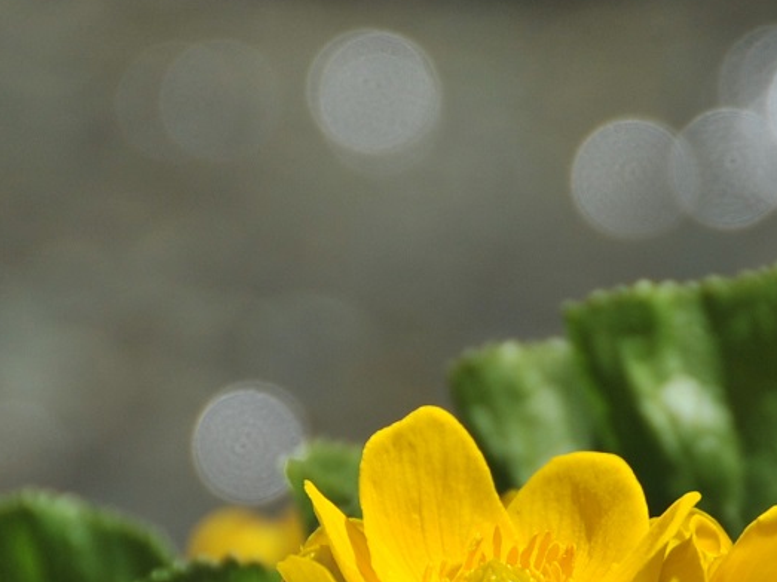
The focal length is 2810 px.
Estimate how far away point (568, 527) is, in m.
0.264
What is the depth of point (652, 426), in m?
0.338
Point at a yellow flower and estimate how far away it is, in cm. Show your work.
Pixel: (482, 566)
Endpoints: (283, 561), (658, 573)
Size in pixels = sqrt((658 - 283)**2 + (573 - 561)**2) = 375 px
Real size ~ 3.4 cm
Depth = focal length * real size / size in pixels = 2810 * 3.4 / 375 = 25.5 cm
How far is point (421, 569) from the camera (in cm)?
26.1
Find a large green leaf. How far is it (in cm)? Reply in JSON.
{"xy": [713, 391], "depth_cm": 33.6}
